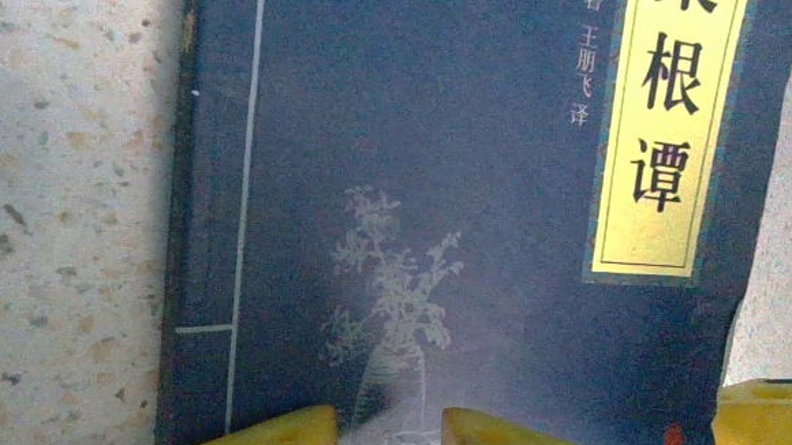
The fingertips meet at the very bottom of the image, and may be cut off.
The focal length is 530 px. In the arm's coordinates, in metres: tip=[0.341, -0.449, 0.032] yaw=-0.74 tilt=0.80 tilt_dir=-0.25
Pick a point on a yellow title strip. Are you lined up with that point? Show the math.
Yellow title strip: at (680, 92)
Where the gripper would land if lowered vertically: (366, 424)
Error right in the picture ≈ 0.071 m
Error up in the picture ≈ 0.063 m
Picture right, in the arm's axes = (cos(yaw), sin(yaw)) = (cos(-0.74), sin(-0.74)) = (0.738, -0.674)
Picture up, in the arm's axes = (-sin(yaw), cos(yaw)) = (0.674, 0.738)
Move = error right × picture right + error up × picture up = 0.071 × (0.738, -0.674) + 0.063 × (0.674, 0.738) = (0.095, -0.001) m
Target = tip + move = (0.341, -0.449) + (0.095, -0.001) = (0.436, -0.450) m
Length of the move = √(0.095² + (-0.001)²) = 0.095 m
Lined up (within 0.02 m)? 0.095 ≥ 0.02, so no
